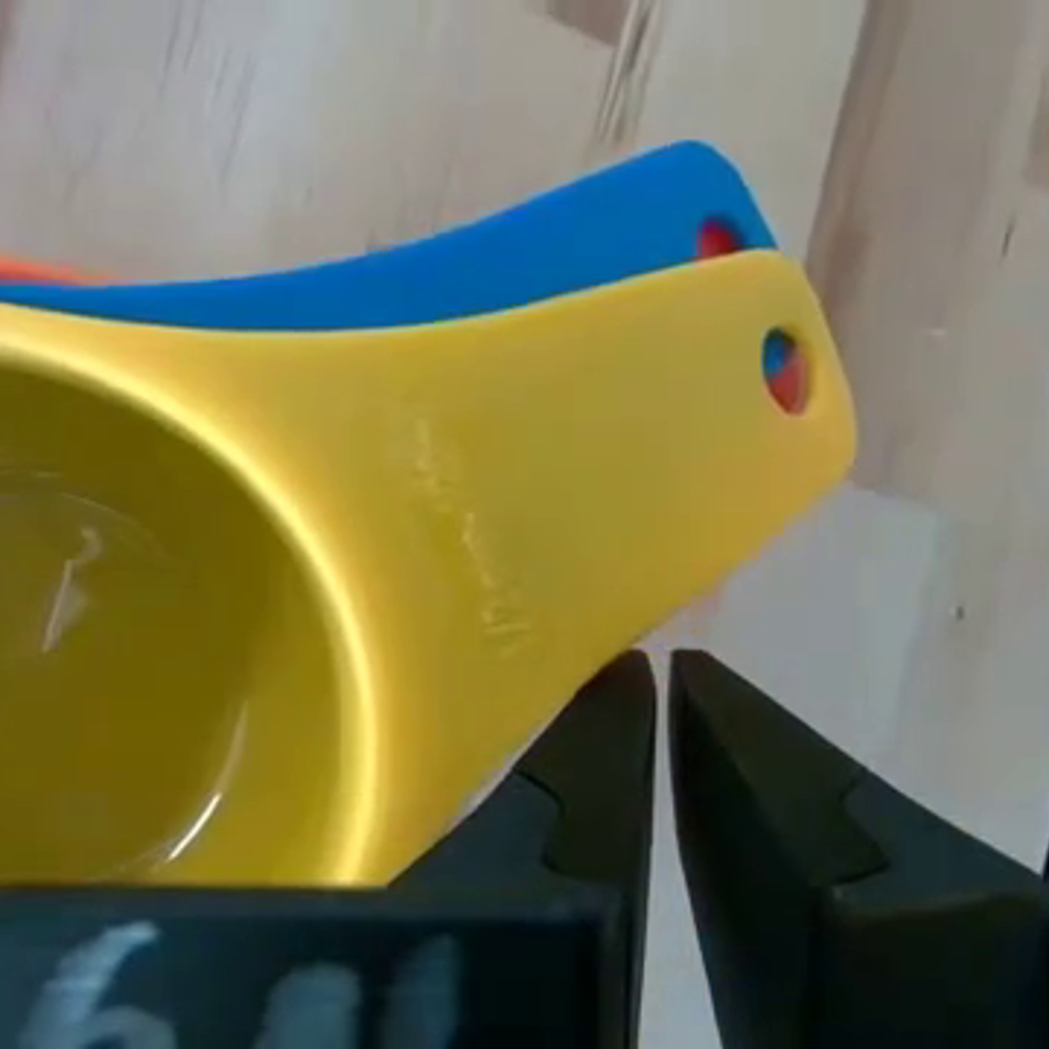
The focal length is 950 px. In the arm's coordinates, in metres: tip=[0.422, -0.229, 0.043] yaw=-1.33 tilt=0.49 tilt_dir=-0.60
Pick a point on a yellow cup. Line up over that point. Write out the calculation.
Yellow cup: pixel (129, 598)
Where the gripper would land: (528, 641)
Offset right in the picture ≈ -0.059 m
Offset up in the picture ≈ 0.009 m
Picture right, in the arm's axes = (cos(yaw), sin(yaw)) = (cos(-1.33), sin(-1.33)) = (0.238, -0.971)
Picture up, in the arm's axes = (-sin(yaw), cos(yaw)) = (0.971, 0.238)
Move = offset right · picture right + offset up · picture up = -0.059 · (0.238, -0.971) + 0.009 · (0.971, 0.238) = (-0.005, 0.059) m
Goal = tip + move = (0.422, -0.229) + (-0.005, 0.059) = (0.417, -0.170) m
Distance to move = √((-0.005)² + 0.059²) = 0.059 m
Lined up to begin with (within 0.02 m)? 0.059 ≥ 0.02, so no
